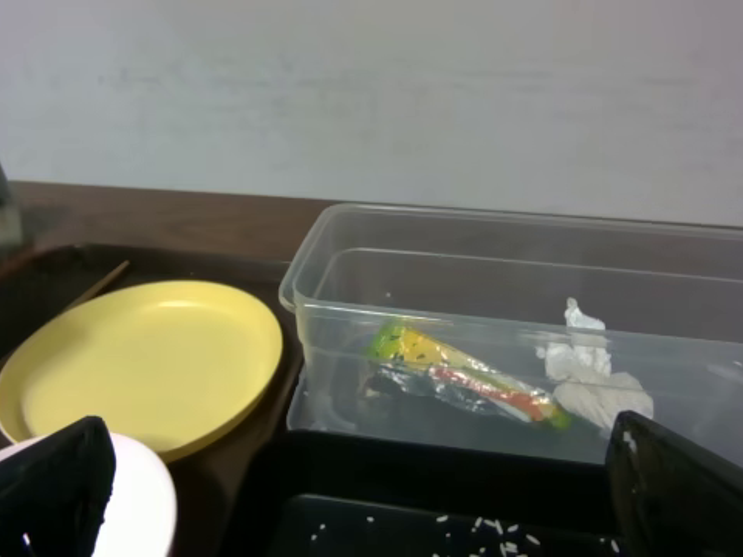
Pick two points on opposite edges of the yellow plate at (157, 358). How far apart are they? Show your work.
Physical span: about 17.8 cm
Edge pixels: (17, 350), (268, 380)
Span in pixels = sqrt((268 - 17)^2 + (380 - 350)^2) = 253 px
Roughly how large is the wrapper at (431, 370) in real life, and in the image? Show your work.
Physical span: about 10.5 cm
Edge pixels: (372, 342), (540, 421)
Span in pixels = sqrt((540 - 372)^2 + (421 - 342)^2) = 186 px
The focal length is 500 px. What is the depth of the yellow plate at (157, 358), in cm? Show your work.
Distance from the camera = focal length * physical span / span in pixels = 500 * 17.8 / 253 = 35.2 cm
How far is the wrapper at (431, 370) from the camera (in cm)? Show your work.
Distance from the camera = focal length * physical span / span in pixels = 500 * 10.5 / 186 = 28.2 cm
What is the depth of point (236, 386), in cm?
33.6
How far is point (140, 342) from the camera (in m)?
0.379
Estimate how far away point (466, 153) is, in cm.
56.8
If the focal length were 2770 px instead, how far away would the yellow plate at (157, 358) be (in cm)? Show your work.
Distance from the camera = focal length * physical span / span in pixels = 2770 * 17.8 / 253 = 194.9 cm
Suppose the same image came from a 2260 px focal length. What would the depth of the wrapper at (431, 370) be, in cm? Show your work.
Distance from the camera = focal length * physical span / span in pixels = 2260 * 10.5 / 186 = 127.6 cm
